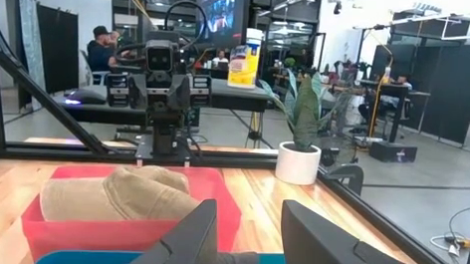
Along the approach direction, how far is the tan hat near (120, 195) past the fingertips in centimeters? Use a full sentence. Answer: The remaining forward travel before the fingers are even with the tan hat near (120, 195) is 23.6 cm.
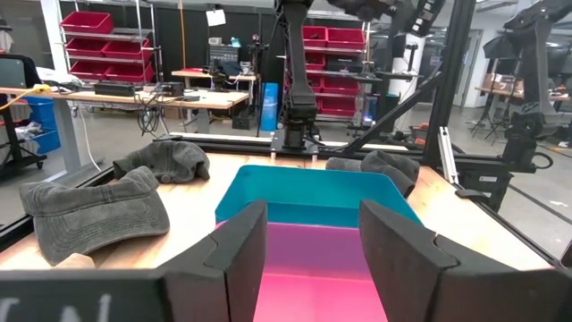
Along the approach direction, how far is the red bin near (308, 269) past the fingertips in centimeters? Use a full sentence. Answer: The remaining forward travel before the fingers are even with the red bin near (308, 269) is 18.8 cm.
